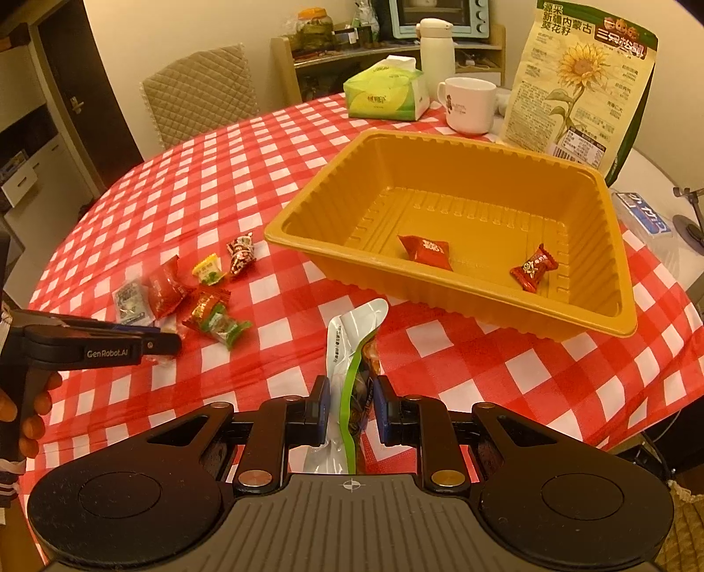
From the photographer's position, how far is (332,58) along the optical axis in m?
0.909

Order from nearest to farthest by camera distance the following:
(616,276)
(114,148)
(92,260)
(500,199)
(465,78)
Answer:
(616,276), (500,199), (92,260), (465,78), (114,148)

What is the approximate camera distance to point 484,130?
44.9cm

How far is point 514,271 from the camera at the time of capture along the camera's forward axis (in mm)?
269

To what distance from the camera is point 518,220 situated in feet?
1.042

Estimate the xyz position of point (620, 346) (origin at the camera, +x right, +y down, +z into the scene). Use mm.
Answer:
(229, 36, 210)

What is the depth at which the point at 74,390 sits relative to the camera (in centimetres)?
25.8

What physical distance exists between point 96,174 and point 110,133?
454 millimetres

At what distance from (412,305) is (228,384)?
0.162 m

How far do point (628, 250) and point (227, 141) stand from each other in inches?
27.97

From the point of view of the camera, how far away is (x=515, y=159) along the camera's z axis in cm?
29.3

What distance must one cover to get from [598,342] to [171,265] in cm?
41.3

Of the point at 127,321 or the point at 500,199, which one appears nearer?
the point at 127,321

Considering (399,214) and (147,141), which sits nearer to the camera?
(399,214)

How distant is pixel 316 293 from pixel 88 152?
11.505ft

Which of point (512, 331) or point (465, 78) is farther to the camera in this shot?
point (465, 78)

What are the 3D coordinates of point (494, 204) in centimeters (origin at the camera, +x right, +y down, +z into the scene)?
(16.2, -11.3, 33.4)

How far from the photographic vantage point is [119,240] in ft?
1.398

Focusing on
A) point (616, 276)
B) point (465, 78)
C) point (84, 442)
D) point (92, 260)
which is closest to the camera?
point (616, 276)

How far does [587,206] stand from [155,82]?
4.600ft

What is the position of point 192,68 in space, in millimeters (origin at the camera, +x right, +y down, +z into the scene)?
(-617, -914, 922)

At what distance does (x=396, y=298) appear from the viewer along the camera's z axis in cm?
27.5

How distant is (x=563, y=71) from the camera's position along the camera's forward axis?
28.5cm
